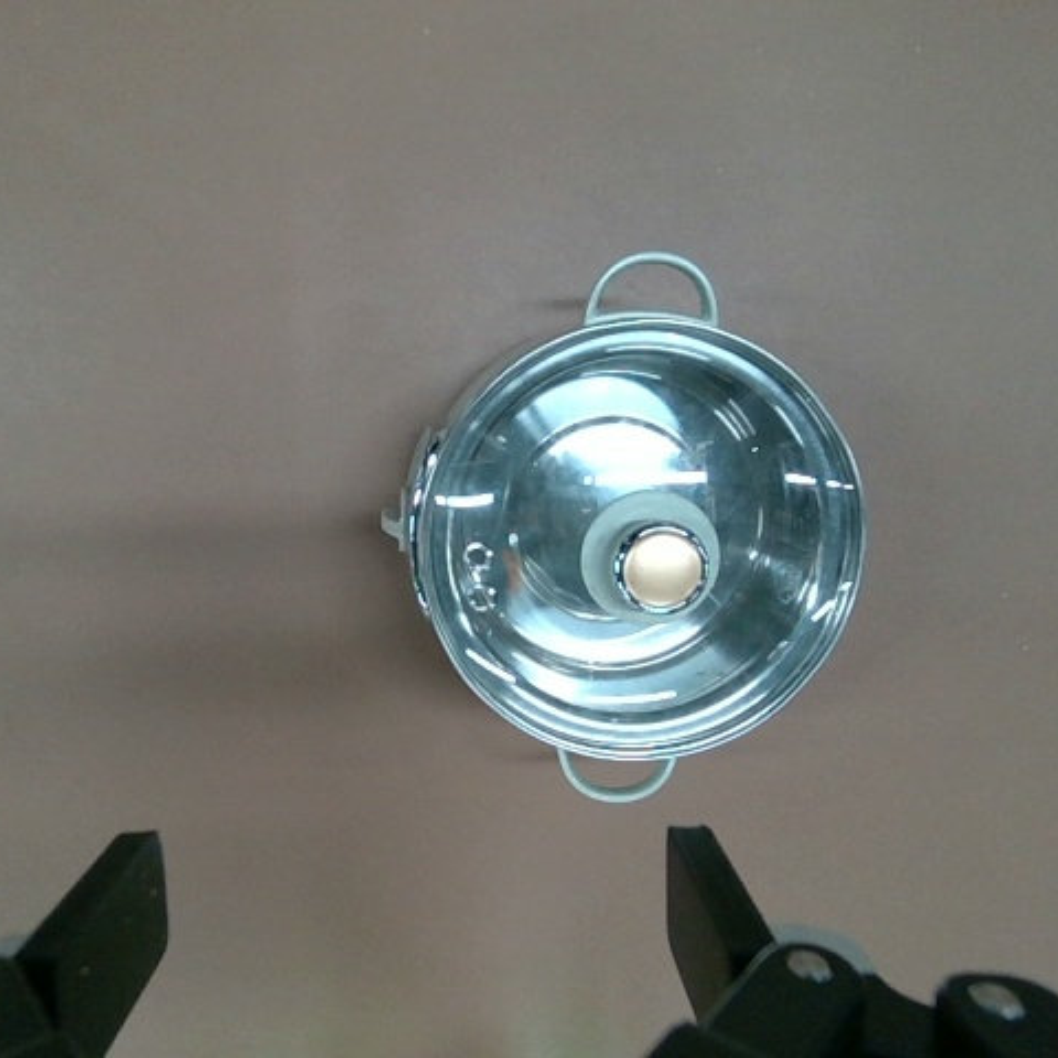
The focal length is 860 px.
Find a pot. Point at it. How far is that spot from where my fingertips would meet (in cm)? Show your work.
Where the fingertips would meet: at (416, 843), depth: about 16.4 cm
Pot: at (627, 523), depth: about 41.9 cm
Forward = object depth - fingertip depth = 41.9 - 16.4 = 25.5 cm
Right of the fingertips: about 8.6 cm
Down from the fingertips: about -6.4 cm
Distance = sqrt(forward^2 + right^2 + down^2) = sqrt(25.5^2 + 8.6^2 + (-6.4)^2) = 27.7 cm
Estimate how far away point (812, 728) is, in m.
0.614
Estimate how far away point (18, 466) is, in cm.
58.2
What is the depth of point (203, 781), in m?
0.617
